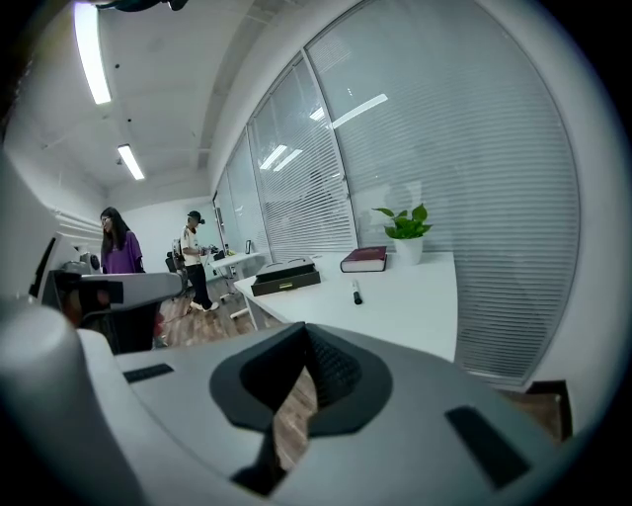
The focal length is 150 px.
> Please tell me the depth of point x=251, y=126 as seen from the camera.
About 1387 mm
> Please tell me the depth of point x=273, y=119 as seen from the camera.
About 1086 mm
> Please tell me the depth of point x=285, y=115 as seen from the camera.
About 963 mm
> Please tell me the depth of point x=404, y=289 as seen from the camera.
About 333 mm
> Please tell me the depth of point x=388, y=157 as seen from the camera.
About 579 mm
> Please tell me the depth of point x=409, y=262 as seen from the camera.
About 465 mm
